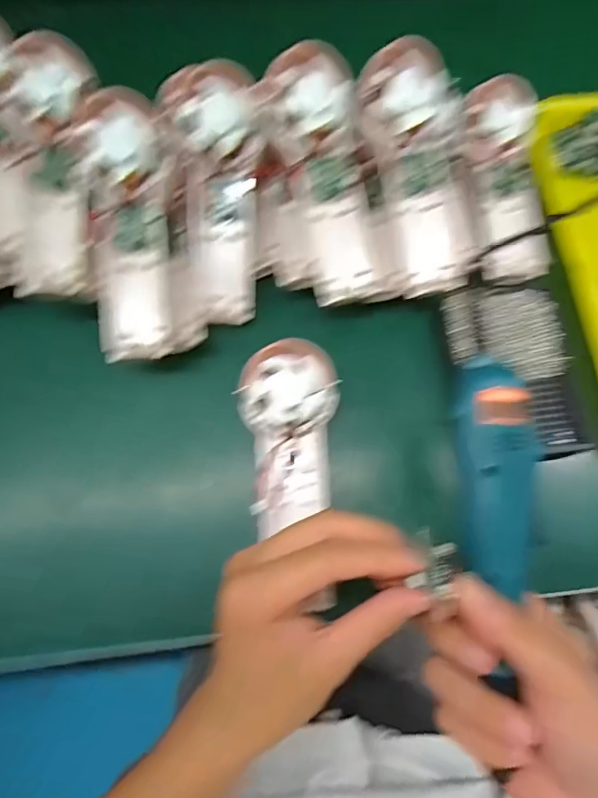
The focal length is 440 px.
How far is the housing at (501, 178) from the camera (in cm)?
37.4
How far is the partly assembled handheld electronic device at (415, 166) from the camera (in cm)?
34.3
